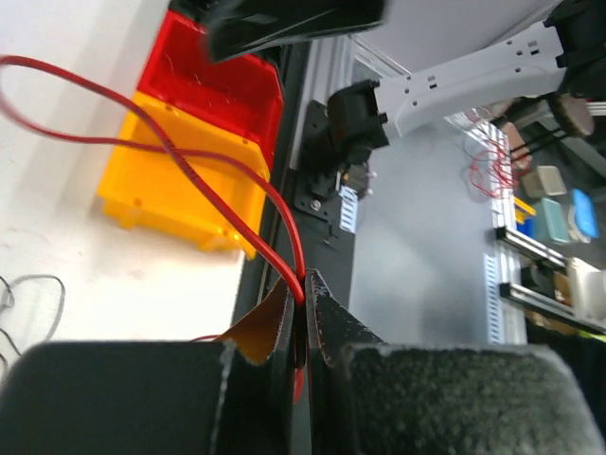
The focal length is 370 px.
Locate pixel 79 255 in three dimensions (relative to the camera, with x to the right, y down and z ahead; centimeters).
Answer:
(-22.9, 2.2, 37.3)

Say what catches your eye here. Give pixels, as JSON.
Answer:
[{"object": "red cable", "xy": [293, 227]}]

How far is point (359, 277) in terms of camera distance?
1.850 feet

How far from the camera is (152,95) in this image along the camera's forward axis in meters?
0.378

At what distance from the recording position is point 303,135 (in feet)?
1.879

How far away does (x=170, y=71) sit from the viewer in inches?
18.72

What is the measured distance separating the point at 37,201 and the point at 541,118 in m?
3.659

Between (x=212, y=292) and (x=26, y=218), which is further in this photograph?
(x=212, y=292)

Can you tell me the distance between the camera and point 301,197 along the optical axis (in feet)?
1.758

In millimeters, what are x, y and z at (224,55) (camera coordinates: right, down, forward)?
(-32, -71, 148)

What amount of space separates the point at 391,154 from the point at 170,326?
483 mm

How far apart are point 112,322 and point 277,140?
333 millimetres

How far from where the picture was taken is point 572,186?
11.532 feet

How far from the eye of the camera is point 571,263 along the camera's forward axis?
33.48 inches

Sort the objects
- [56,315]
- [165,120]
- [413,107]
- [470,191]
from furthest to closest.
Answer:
[470,191] → [413,107] → [165,120] → [56,315]

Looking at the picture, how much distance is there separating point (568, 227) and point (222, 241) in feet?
11.453

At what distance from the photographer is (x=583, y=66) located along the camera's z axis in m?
0.373

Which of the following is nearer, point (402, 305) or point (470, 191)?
point (402, 305)
